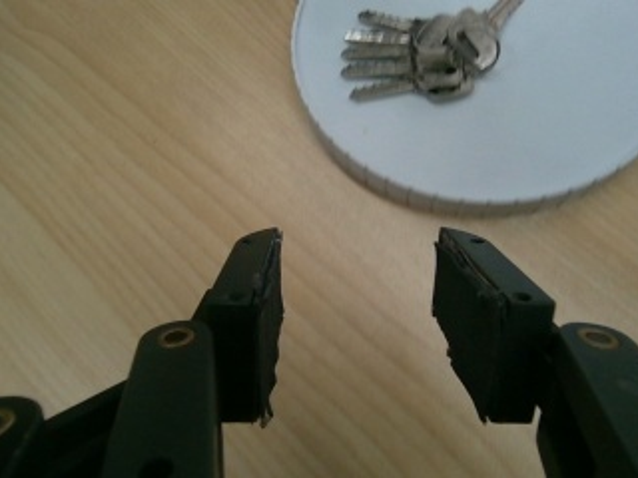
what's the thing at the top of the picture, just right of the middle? a bunch of metal keys
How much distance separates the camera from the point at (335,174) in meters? 0.193m
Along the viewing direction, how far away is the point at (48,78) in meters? 0.236m
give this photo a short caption open gripper near a bunch of keys
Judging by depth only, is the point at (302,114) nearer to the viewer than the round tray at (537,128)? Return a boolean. false
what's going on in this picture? a black two-fingered gripper is open over a light wood surface, with a bunch of metal keys on a round white platform nearby.
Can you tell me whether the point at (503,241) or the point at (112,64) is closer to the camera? the point at (503,241)
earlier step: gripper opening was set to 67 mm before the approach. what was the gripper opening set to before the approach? it was set to 67 mm.
